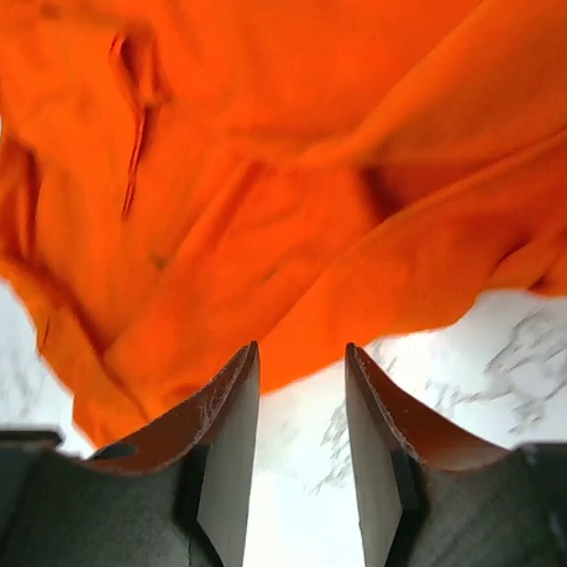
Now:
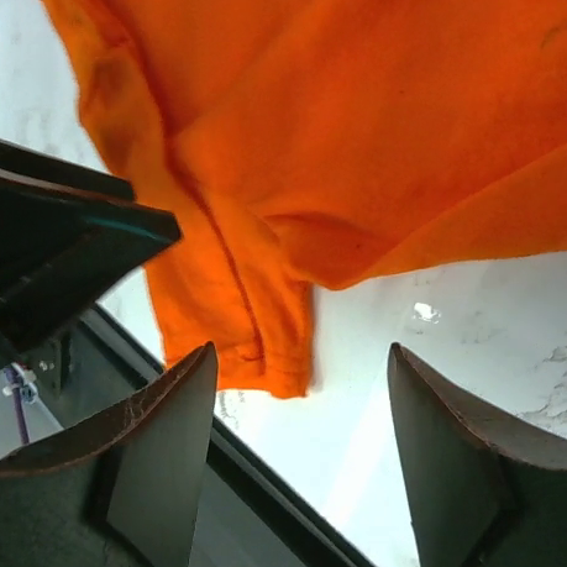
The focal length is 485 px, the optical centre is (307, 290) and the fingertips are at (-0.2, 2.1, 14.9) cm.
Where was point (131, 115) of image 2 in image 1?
[73, 345]
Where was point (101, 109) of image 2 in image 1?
[53, 344]
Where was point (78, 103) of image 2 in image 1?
[37, 342]
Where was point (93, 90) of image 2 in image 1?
[46, 334]
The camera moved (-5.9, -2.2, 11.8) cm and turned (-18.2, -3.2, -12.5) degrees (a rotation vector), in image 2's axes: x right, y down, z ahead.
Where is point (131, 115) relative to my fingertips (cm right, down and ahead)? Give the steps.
Same point in image 1: (73, 345)
Lens distortion: small, but the point shifts too little to triangulate reliably
Estimated depth ≈ 22.5 cm
Right of the camera ≈ -8.3 cm
Down from the camera ≈ -8.2 cm
Offset = (right, down, depth) - fingertips = (-8.3, -8.2, 22.5) - (-0.2, 2.1, 14.9) = (-8.1, -10.3, 7.6) cm
Is that point where the fingertips would close? no
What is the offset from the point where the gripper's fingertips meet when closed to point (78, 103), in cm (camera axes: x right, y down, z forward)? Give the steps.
Same point in image 1: (37, 342)
Lens distortion: small, but the point shifts too little to triangulate reliably
Estimated depth ≈ 24.2 cm
Right of the camera ≈ -11.6 cm
Down from the camera ≈ -9.5 cm
Offset = (right, down, depth) - fingertips = (-11.6, -9.5, 24.2) - (-0.2, 2.1, 14.9) = (-11.4, -11.6, 9.3) cm
Is that point where the fingertips would close? no
